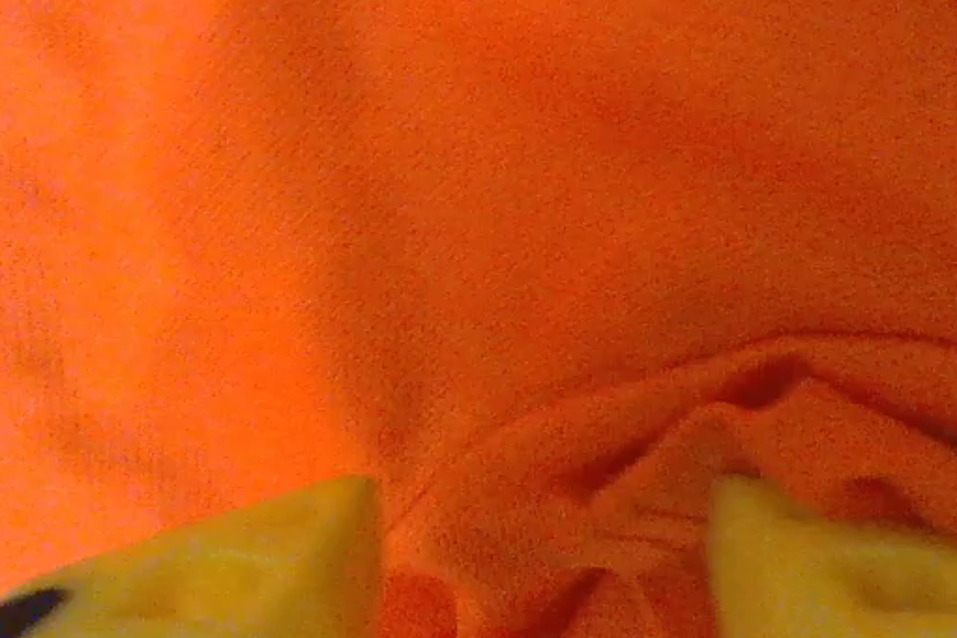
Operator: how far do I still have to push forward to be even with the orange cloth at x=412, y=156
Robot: 0.023 metres.
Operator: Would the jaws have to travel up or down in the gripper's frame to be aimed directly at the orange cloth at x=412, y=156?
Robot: Up.
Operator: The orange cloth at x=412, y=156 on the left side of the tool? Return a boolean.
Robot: True
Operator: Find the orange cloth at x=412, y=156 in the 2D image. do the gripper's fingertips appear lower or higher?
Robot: Lower.
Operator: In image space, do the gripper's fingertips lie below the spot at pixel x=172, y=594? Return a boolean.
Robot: False.
